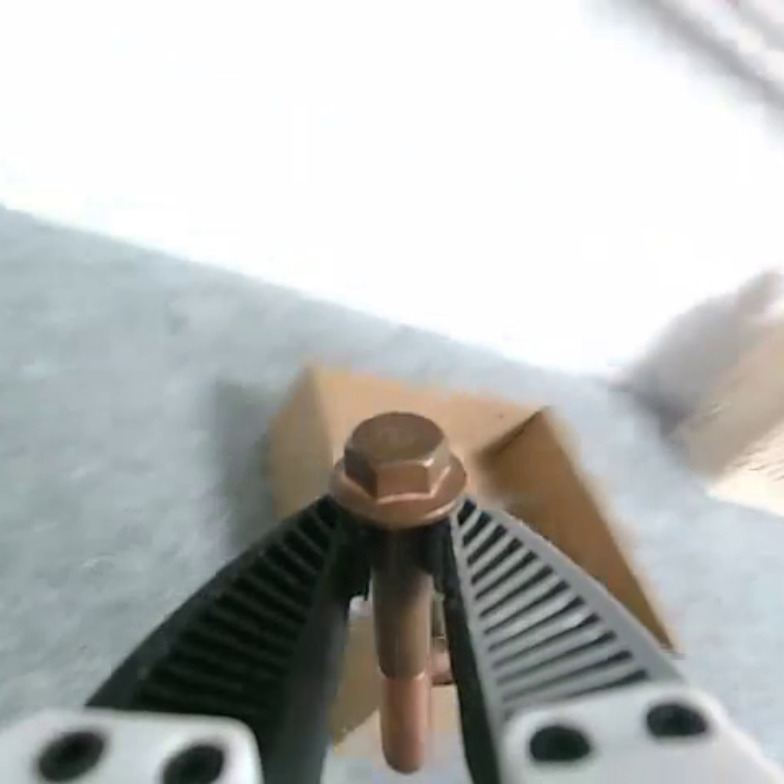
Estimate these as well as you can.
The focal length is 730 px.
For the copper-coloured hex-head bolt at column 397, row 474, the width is 0.8 in.
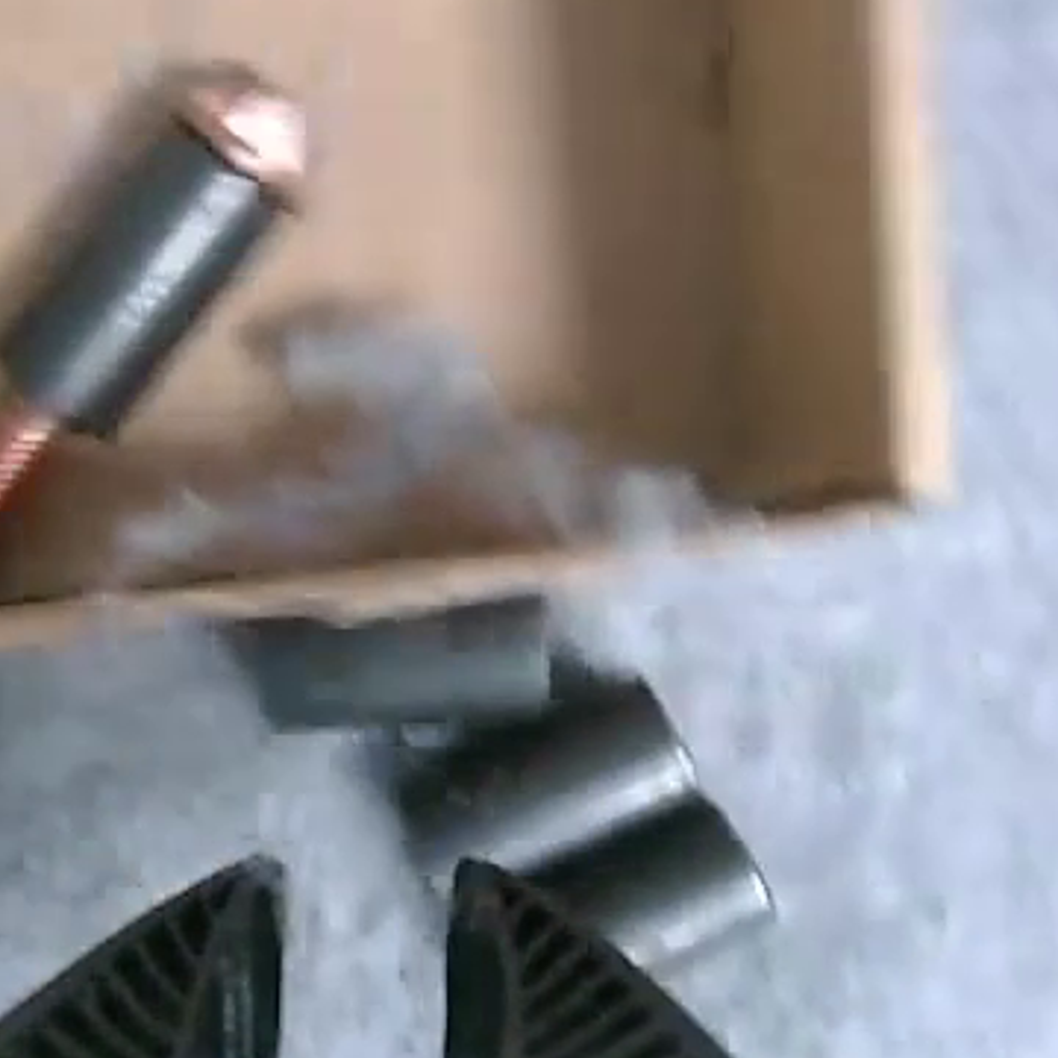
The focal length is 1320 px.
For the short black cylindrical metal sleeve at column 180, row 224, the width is 0.7 in.
